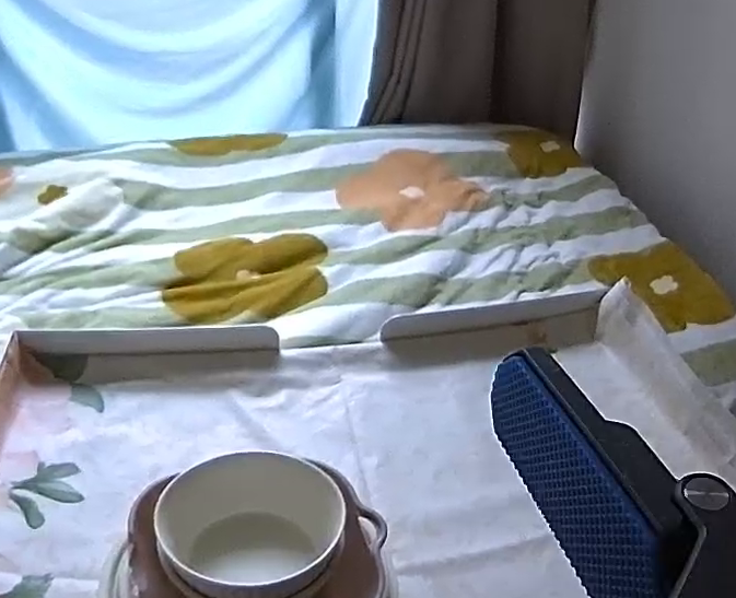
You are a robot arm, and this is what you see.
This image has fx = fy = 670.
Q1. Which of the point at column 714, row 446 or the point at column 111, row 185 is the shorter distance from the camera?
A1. the point at column 714, row 446

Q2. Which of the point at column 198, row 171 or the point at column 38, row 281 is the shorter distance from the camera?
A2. the point at column 38, row 281

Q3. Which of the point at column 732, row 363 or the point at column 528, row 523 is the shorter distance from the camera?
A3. the point at column 528, row 523

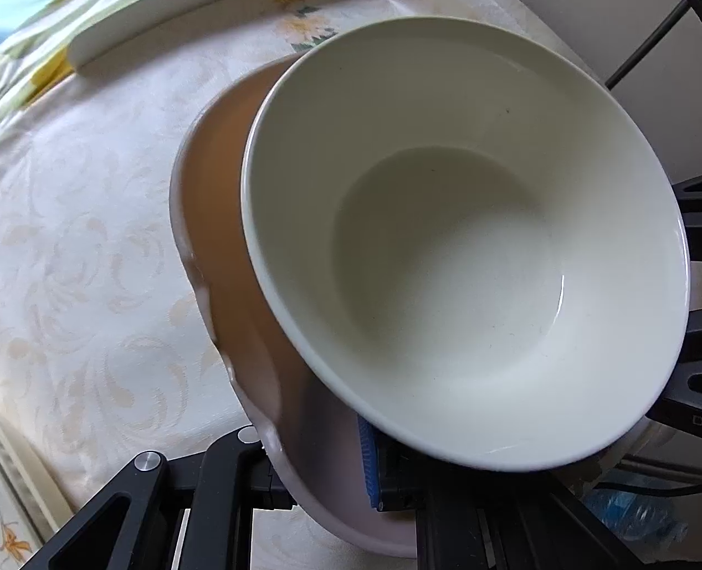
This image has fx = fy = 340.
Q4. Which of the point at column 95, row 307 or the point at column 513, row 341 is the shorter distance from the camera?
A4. the point at column 513, row 341

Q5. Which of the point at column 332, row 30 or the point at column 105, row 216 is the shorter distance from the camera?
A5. the point at column 105, row 216

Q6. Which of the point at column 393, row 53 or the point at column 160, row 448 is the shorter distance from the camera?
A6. the point at column 393, row 53

